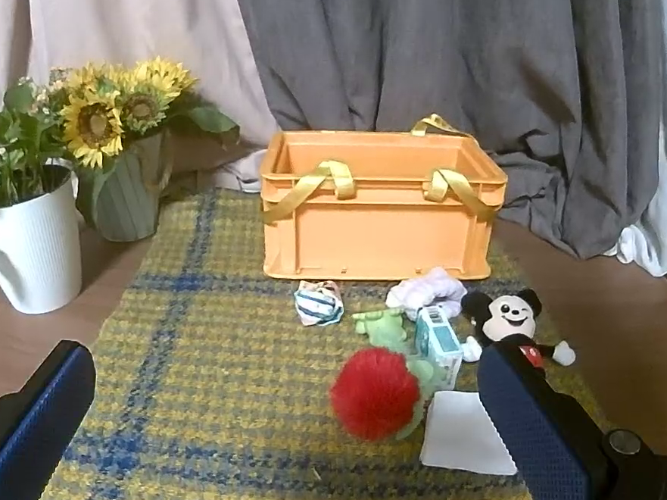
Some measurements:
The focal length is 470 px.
I'd like the distance from the camera to the black-eared plush toy. Answer in a sentence.
That's 421 millimeters.
I'd like the distance from the camera to the orange crate. Answer in a sentence.
That's 533 millimeters.
I'd like the distance from the camera to the white pot located at column 32, row 238. Answer in a sentence.
That's 478 millimeters.
How wide should I open the fingers to get around the orange crate? Tell me briefly.
roughly 280 millimeters
